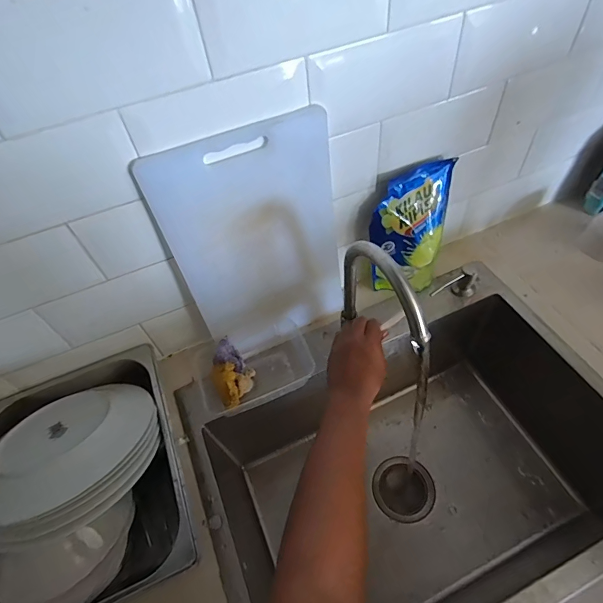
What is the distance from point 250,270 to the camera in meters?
0.577

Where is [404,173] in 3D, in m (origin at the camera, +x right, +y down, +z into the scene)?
(0.152, -0.189, 0.577)

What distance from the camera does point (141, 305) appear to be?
586 mm

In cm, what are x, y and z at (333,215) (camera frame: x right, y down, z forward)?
(4.6, -12.5, 56.9)

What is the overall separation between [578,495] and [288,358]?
55.7 centimetres

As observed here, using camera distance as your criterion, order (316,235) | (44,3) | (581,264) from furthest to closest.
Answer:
(581,264) → (316,235) → (44,3)

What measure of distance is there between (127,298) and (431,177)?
0.488m

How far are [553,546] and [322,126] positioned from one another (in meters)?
0.684

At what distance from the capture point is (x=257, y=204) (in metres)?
0.505

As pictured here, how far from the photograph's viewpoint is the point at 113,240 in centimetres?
47.9

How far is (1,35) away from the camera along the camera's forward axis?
308mm

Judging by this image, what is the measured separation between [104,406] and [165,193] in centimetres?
30.3

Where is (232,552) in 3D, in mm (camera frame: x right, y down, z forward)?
(-88, 319, 498)

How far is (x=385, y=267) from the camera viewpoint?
1.322ft

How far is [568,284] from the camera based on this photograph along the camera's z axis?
2.329 feet

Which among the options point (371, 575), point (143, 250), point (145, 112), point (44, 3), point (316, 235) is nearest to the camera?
point (44, 3)

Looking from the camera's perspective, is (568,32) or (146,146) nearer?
(146,146)

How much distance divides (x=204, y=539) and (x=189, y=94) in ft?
1.709

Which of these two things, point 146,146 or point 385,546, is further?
point 385,546

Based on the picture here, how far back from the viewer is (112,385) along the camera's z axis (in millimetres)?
575

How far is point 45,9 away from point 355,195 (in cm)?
39.6

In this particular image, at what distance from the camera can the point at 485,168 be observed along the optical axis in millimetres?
666

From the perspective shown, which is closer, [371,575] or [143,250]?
[143,250]
